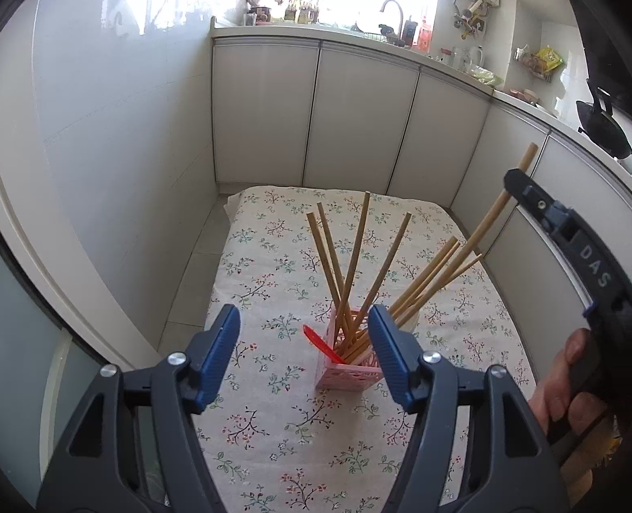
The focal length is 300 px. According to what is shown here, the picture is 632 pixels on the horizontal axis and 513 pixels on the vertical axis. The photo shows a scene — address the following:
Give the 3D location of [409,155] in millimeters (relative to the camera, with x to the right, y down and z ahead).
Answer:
(419, -437, 980)

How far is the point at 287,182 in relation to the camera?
104.7cm

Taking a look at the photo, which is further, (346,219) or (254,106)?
(254,106)

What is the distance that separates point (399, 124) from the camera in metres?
0.875

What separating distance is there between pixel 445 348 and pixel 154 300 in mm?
670

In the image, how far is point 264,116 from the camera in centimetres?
83.0

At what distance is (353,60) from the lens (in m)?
0.688

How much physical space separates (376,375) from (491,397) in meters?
0.215

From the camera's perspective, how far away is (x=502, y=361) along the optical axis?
340 millimetres

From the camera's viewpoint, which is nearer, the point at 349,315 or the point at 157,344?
the point at 349,315

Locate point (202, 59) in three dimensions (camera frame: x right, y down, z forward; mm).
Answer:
(-368, -654, 566)

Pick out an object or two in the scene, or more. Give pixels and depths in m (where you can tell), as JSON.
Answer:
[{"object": "pink slotted basket", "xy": [347, 370], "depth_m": 0.230}, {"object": "red spoon", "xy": [319, 344], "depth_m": 0.201}, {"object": "floral cloth", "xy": [266, 271], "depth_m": 0.424}, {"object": "glossy white wall", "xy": [112, 153], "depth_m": 0.312}, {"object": "black wok", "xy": [603, 125]}, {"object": "held chopstick", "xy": [486, 226]}]

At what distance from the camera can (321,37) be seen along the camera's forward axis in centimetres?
61.5

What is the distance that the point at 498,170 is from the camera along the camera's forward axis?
2.649 ft

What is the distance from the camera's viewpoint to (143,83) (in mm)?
330

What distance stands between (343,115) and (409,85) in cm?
30.3

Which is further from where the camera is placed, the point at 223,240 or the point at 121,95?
the point at 223,240

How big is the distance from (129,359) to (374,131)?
1.047 meters
